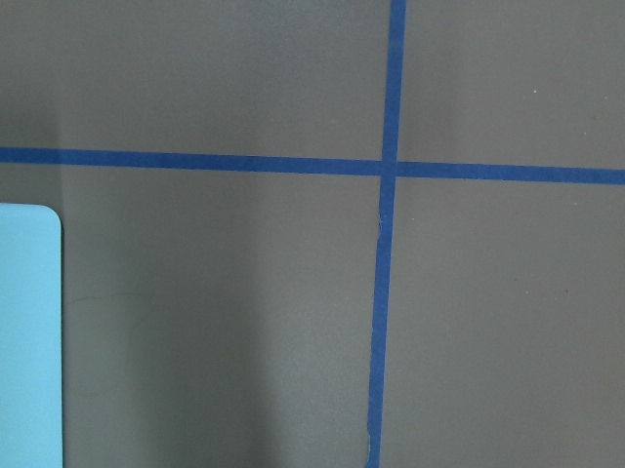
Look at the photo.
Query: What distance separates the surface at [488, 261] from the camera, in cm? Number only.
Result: 30.3
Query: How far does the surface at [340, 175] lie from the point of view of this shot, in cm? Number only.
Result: 29.6
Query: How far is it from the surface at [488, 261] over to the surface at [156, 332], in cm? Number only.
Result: 22.8
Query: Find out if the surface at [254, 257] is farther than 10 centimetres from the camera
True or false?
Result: true
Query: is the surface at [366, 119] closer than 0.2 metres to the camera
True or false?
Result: false
